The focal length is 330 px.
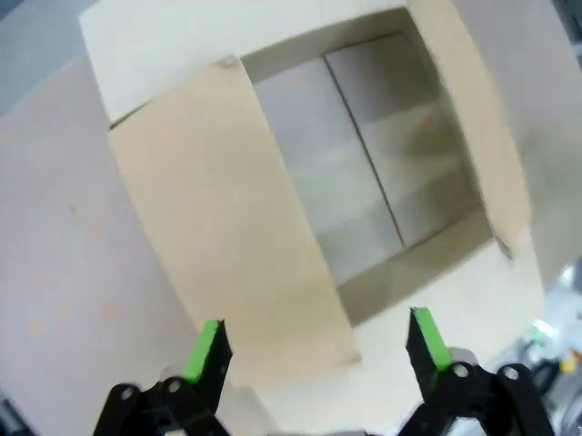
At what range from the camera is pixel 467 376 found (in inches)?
3.29

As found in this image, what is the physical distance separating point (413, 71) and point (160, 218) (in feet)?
1.11

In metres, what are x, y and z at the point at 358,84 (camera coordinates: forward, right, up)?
(0.354, 0.078, 0.160)

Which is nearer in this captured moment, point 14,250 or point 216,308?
point 216,308

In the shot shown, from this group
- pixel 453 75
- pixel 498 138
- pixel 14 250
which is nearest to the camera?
pixel 453 75

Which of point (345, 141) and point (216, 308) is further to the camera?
point (345, 141)

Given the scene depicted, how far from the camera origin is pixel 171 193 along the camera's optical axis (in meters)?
0.23

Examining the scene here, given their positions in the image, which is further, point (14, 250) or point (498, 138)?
point (14, 250)

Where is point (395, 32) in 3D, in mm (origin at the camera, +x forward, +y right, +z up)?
(351, 130, 239)

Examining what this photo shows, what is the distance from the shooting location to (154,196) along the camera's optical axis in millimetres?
231

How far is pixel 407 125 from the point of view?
369mm

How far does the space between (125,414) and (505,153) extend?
0.33m

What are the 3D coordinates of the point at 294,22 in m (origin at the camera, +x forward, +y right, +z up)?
(0.244, 0.003, 0.170)

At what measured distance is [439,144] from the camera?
1.243 feet

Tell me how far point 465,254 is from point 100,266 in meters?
0.40

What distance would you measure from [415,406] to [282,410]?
0.480ft

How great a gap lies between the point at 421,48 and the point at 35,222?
52.9cm

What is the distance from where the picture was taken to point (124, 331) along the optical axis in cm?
34.8

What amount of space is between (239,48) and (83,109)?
0.684 ft

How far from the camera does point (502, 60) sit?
1.272 feet

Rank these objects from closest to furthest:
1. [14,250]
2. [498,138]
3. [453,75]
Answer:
[453,75]
[498,138]
[14,250]

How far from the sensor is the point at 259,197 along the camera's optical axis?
21.5 centimetres

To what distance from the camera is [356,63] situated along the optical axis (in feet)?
1.15
